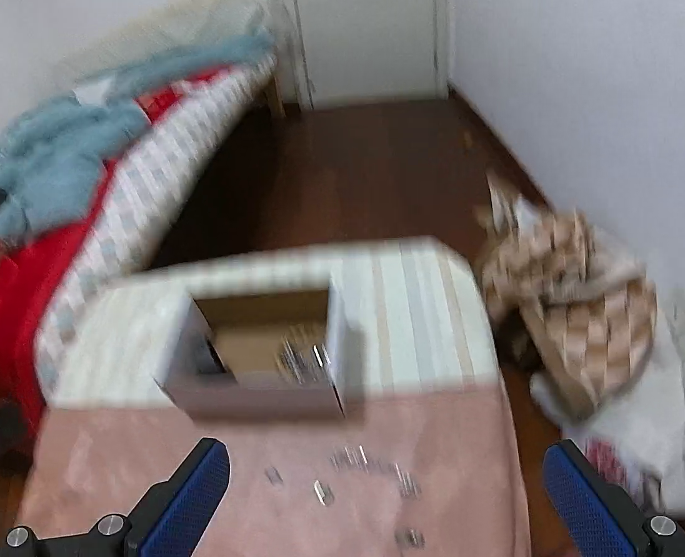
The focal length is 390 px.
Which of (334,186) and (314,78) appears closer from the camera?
(334,186)

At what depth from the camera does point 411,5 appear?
1.832 m

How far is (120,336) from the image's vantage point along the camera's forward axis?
0.495 m

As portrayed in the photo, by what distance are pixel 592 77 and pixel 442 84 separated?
159.4 centimetres

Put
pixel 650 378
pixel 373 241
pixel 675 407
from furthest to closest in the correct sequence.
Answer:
pixel 373 241 → pixel 650 378 → pixel 675 407

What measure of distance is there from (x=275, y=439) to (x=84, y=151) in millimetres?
854

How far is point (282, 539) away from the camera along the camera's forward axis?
0.286m

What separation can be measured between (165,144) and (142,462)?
0.851m

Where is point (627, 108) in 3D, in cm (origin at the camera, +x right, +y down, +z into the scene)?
(63.8, -43.1, 65.5)

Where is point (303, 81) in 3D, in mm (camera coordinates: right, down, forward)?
(-270, -1242, 2201)

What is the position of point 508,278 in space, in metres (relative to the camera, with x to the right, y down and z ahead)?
(0.324, -0.005, 0.709)

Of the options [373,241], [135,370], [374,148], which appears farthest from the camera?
[374,148]

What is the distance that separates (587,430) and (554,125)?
94.5 cm

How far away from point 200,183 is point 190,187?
91.2cm

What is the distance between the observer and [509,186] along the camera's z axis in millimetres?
1407

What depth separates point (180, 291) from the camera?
538mm

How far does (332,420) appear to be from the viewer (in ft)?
1.204

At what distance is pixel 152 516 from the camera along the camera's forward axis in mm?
66

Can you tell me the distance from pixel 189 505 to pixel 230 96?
4.846ft

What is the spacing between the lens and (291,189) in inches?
61.41

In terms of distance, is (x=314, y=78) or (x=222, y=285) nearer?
(x=222, y=285)

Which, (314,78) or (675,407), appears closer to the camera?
(675,407)

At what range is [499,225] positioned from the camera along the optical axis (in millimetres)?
896
